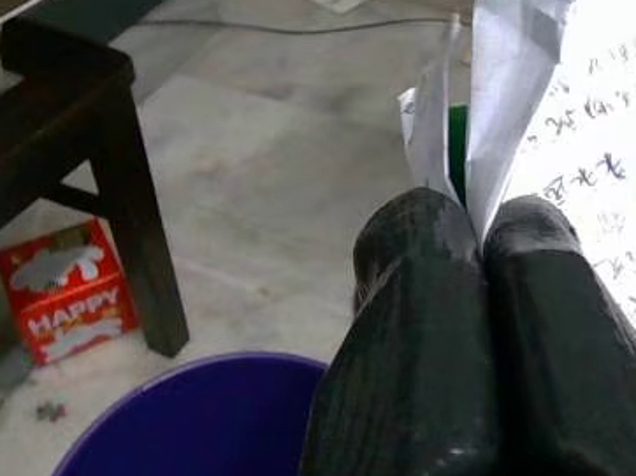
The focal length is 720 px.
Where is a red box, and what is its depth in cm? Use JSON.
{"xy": [67, 288], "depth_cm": 82.4}
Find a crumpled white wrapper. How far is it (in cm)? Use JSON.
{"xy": [624, 148], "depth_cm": 12.0}
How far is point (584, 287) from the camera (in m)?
0.07
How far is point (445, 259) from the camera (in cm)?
7.3
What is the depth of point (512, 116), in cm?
9.9
